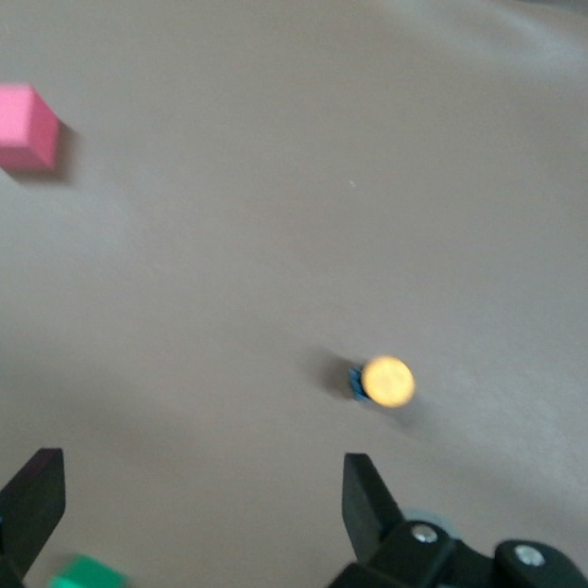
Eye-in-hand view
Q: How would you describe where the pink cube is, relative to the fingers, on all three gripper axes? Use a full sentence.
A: The move that takes the tool tip to the pink cube, in its own frame, is 20 cm to the left, 20 cm up and 31 cm forward.
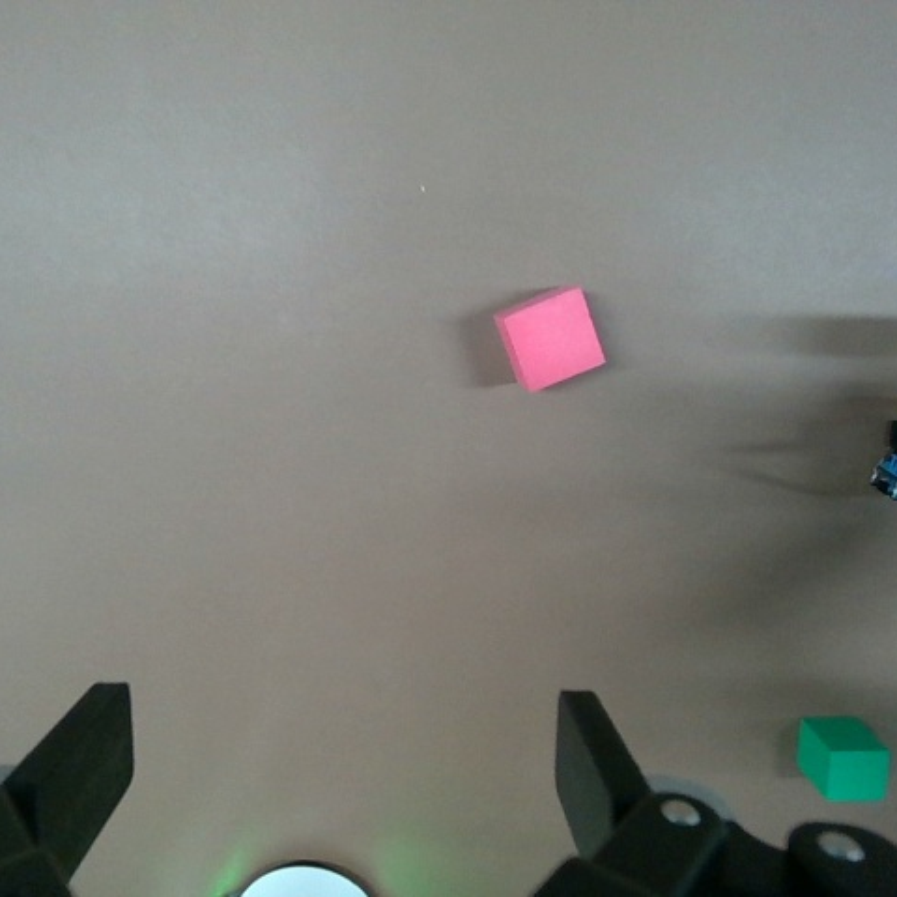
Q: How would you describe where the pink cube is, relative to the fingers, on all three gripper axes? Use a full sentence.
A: The move that takes the tool tip to the pink cube, in its own frame, is 12 cm to the right, 12 cm up and 37 cm forward.
